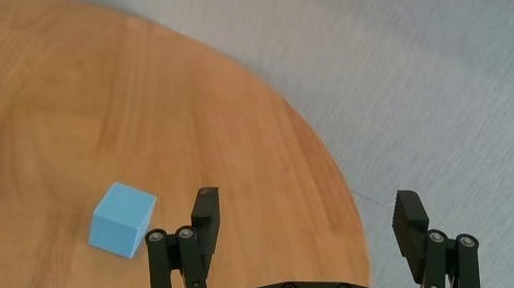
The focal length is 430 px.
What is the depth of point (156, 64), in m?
0.502
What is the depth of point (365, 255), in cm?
35.0
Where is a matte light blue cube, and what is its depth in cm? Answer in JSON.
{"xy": [125, 209], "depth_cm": 27.5}
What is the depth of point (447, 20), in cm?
49.0
